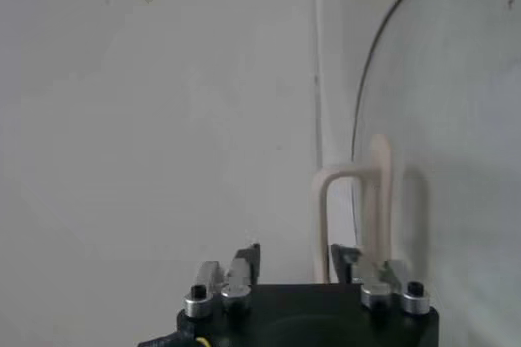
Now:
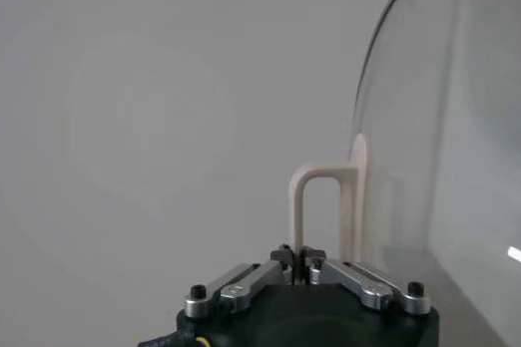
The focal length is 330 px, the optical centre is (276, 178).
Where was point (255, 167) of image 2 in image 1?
[152, 205]
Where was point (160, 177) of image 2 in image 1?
[56, 222]
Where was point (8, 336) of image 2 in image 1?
out of view
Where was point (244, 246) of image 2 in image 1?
[150, 285]
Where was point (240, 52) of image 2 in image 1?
[125, 96]
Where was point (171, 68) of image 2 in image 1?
[58, 114]
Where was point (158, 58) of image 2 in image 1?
[44, 106]
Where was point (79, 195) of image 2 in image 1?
out of view
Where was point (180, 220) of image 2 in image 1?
[81, 264]
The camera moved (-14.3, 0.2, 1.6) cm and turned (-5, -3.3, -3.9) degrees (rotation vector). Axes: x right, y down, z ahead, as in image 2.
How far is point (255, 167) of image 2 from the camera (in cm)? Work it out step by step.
Match in image 1: (152, 205)
Lens distortion: small
Without the rotation = (152, 205) rotated by (5, 3.3, 3.9) degrees = (173, 168)
Parallax in x = 173 - 255 = -82 px
Pixels from centre = 173 - 276 = -103 px
Depth = (focal length · move right - pixels from centre · move ahead) / parallax = (330 · (-14.3) - (-103) · 1.6) / (-82) = (-4719 - (-164.8)) / (-82) = -4554.2 / (-82) = 55.5 cm
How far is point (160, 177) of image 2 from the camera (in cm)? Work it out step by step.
Match in image 1: (56, 222)
Lens distortion: small
Without the rotation = (56, 222) rotated by (5, 3.3, 3.9) degrees = (82, 178)
Parallax in x = 82 - 160 = -78 px
Pixels from centre = 82 - 276 = -194 px
Depth = (focal length · move right - pixels from centre · move ahead) / parallax = (330 · (-14.3) - (-194) · 1.6) / (-78) = (-4719 - (-310.4)) / (-78) = -4408.6 / (-78) = 56.5 cm
